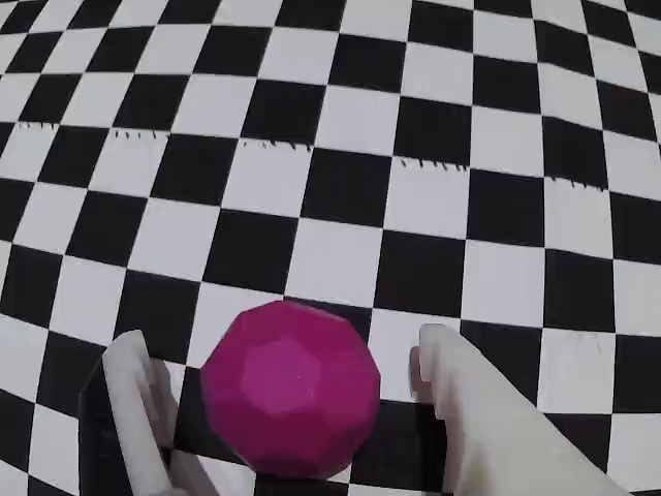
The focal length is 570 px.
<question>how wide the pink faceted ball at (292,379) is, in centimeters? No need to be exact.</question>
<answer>3 centimeters</answer>
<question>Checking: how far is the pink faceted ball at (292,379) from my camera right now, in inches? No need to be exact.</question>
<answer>4 inches</answer>
